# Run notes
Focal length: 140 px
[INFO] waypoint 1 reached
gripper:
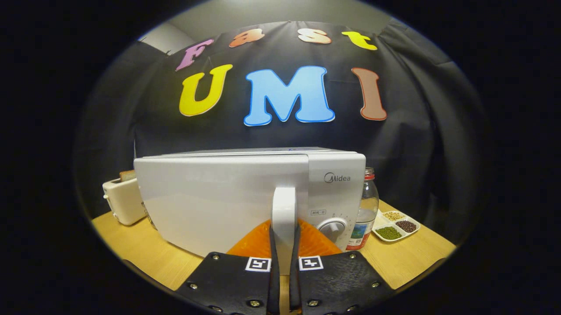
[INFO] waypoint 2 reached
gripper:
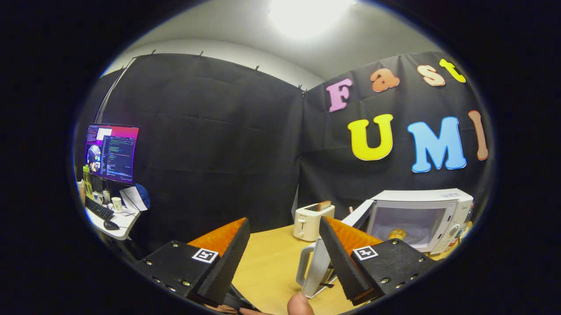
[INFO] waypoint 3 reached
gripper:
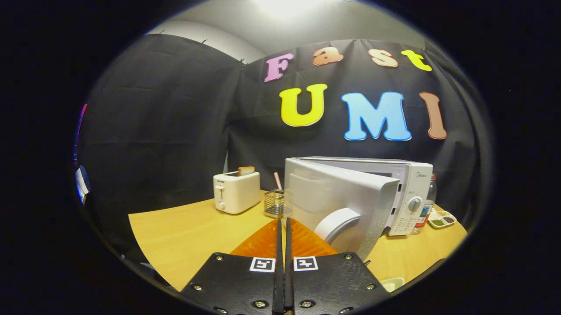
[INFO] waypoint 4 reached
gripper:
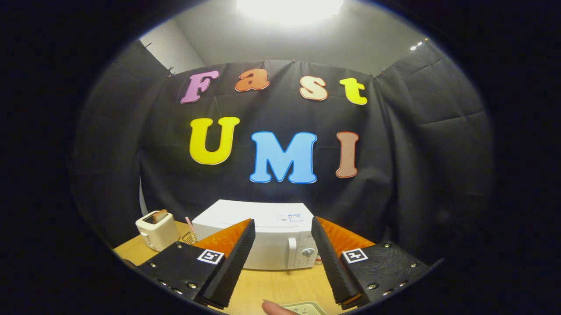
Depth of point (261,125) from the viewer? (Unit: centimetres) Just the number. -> 73.0
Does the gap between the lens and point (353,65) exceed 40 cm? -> Yes
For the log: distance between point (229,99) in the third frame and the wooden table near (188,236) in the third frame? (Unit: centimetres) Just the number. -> 108.6
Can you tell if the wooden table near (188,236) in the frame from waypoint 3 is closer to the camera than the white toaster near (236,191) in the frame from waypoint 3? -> Yes
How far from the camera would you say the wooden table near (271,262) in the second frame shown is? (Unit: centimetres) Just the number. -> 39.6
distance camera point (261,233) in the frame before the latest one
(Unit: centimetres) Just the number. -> 10.9
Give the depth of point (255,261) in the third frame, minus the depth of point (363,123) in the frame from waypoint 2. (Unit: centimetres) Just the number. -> -71.7
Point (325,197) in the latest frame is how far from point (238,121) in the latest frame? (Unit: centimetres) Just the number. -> 67.2
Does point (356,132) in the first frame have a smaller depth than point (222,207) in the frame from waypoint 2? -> Yes
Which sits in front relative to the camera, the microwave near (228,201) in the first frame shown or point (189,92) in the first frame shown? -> microwave near (228,201) in the first frame shown
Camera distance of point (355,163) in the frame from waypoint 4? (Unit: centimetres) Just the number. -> 75.2
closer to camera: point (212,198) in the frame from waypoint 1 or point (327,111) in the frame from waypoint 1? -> point (212,198) in the frame from waypoint 1
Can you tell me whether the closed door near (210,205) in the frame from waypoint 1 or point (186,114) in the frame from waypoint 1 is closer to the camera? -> closed door near (210,205) in the frame from waypoint 1
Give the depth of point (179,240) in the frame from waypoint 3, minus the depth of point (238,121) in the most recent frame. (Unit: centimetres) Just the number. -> -44.7
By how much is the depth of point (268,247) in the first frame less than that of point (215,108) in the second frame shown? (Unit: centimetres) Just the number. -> 72.5
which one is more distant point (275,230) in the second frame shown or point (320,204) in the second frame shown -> point (275,230) in the second frame shown
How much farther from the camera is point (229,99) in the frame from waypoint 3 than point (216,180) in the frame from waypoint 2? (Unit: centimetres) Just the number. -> 17.5
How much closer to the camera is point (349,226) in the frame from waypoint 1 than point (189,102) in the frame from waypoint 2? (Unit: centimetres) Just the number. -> 54.8
